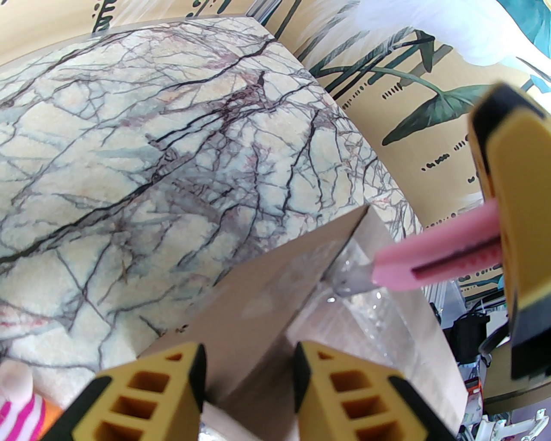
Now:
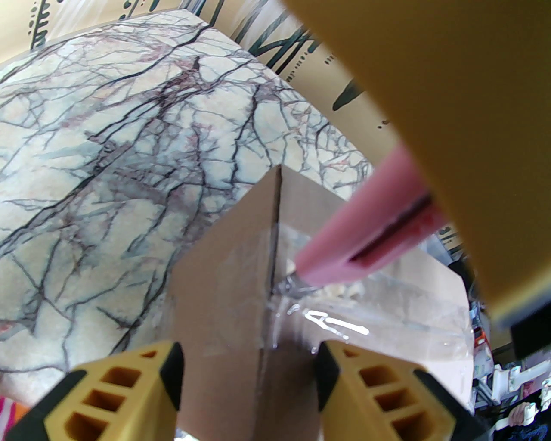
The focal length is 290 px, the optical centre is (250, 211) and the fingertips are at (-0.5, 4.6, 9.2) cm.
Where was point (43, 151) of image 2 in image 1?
[100, 147]
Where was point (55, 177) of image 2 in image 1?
[111, 178]
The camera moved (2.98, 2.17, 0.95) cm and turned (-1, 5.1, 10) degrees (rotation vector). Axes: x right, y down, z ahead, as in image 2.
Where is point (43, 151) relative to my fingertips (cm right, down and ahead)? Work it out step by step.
In image 1: (100, 147)
Lens distortion: too large to triangulate
Depth by eye: about 22.4 cm
Right of the camera: about -20.6 cm
Down from the camera: about -6.0 cm
Offset = (right, down, depth) - fingertips = (-20.6, -6.0, 22.4) - (-0.5, 4.6, 9.2) = (-20.1, -10.6, 13.2) cm
Would closing now pinch that exact spot? no
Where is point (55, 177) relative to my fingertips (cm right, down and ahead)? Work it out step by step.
In image 1: (111, 178)
Lens distortion: too large to triangulate
Depth by eye: about 22.3 cm
Right of the camera: about -18.4 cm
Down from the camera: about -3.3 cm
Offset = (right, down, depth) - fingertips = (-18.4, -3.3, 22.3) - (-0.5, 4.6, 9.2) = (-17.9, -7.9, 13.1) cm
Would closing now pinch that exact spot? no
